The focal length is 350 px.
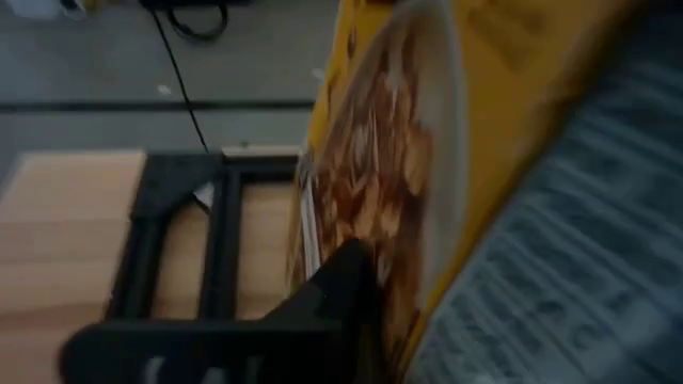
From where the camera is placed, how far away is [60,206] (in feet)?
0.832

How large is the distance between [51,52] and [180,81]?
2.217 feet

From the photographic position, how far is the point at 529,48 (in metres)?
0.048

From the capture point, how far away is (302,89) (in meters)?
1.589

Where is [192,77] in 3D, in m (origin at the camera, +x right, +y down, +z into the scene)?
(-0.701, -0.547, 1.590)

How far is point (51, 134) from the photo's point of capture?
1373 millimetres

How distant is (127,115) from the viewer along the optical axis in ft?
4.745

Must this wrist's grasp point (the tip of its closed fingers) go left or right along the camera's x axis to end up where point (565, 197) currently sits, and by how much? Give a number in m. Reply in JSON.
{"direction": "right", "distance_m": 0.018}

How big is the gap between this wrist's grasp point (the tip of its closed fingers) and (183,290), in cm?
17.2

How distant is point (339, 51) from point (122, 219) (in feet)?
0.672

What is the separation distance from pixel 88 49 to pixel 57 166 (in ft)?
6.098

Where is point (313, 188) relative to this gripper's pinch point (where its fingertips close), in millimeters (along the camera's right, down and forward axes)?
(-24, -22, 47)

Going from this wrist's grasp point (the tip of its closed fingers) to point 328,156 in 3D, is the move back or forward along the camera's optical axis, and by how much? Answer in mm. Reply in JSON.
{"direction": "forward", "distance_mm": 32}

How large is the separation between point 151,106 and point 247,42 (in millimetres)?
590

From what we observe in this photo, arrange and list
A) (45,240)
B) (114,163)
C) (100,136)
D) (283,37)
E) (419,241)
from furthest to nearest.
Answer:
(283,37)
(100,136)
(114,163)
(45,240)
(419,241)

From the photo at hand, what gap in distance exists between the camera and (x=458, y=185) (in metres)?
0.061

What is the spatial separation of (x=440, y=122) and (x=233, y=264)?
20.6 centimetres

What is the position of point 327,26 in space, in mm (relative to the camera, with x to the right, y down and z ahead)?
(-93, -924, 1876)

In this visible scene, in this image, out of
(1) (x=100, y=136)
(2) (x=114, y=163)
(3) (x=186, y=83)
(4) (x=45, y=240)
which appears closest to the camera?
(4) (x=45, y=240)

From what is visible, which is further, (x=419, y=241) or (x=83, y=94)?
(x=83, y=94)

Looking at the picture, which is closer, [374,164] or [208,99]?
[374,164]

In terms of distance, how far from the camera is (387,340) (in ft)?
0.263

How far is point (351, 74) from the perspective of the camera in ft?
0.405

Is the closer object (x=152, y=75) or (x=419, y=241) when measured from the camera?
(x=419, y=241)

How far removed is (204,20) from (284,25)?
42.4 cm

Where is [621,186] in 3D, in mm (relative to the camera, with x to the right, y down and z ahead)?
(31, -1, 38)

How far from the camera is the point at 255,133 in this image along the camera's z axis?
1.426 meters
